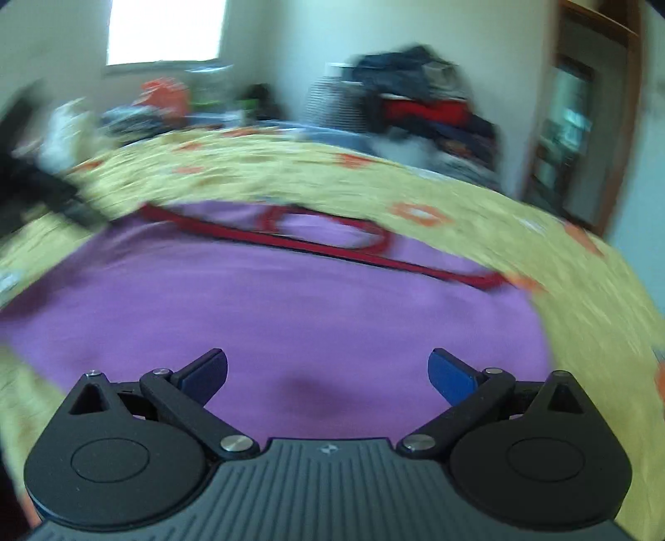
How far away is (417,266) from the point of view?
0.299 m

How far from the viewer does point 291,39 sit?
236.3cm

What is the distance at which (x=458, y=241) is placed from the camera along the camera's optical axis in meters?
0.397

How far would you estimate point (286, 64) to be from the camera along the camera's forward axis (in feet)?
8.263

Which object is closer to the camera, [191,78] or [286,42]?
[191,78]

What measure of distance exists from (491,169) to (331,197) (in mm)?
1943

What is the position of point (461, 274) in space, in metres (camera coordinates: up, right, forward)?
(0.006, 0.136, 0.298)

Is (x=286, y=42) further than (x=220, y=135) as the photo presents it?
Yes

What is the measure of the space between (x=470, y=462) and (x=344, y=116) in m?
2.130

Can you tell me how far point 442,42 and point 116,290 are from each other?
2.667 metres

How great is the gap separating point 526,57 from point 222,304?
264.3cm

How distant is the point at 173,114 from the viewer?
130.0cm

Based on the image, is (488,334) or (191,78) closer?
(488,334)

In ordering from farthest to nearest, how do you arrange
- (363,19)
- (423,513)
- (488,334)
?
(363,19) → (488,334) → (423,513)

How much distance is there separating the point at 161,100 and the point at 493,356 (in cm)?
180.1

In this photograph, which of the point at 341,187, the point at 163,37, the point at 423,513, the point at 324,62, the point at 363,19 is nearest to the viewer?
the point at 423,513

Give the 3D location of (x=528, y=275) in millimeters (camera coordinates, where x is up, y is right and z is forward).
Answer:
(7, 260, 343)

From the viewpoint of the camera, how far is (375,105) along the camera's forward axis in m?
1.802

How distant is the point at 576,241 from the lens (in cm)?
49.9

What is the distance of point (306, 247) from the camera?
316mm

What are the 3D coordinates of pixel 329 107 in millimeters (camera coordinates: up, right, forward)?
(1137, 2, 1821)

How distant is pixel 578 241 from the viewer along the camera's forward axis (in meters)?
0.501

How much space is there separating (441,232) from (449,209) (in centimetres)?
11.9
